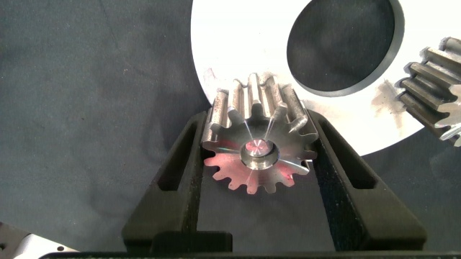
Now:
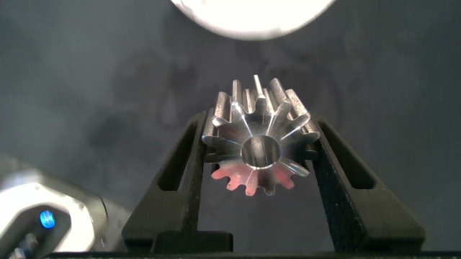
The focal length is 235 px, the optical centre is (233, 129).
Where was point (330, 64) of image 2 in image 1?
[406, 178]
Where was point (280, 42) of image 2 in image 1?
hidden
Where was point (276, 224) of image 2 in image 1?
out of view
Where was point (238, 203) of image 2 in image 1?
out of view
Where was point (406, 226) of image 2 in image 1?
on the gripper
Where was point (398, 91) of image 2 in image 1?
out of view
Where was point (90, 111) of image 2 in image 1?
[128, 205]
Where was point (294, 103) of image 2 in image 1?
on the gripper
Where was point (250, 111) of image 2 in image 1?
moved
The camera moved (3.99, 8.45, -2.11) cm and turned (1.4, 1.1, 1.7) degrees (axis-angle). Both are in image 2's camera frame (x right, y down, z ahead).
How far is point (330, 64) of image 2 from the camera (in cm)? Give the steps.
Match in image 1: (406, 178)
Lens distortion: small
Corrected for the turn = (406, 178) rotated by (-1.4, -1.1, -1.7) degrees = (401, 178)
Shift in y = 178 − 64 = 114 px
Pixels from centre = 178 − 129 = 49 px
Depth = (focal length × move down − pixels from centre × move ahead) / shift = (235 × 8.45 − 49 × (-2.11)) / 114 = (1985.75 − (-103.39)) / 114 = 2089.14 / 114 = 18.3 cm
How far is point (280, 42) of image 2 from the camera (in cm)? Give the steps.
Match in image 1: hidden, so can't triangulate
Depth by eye ≈ 17.2 cm
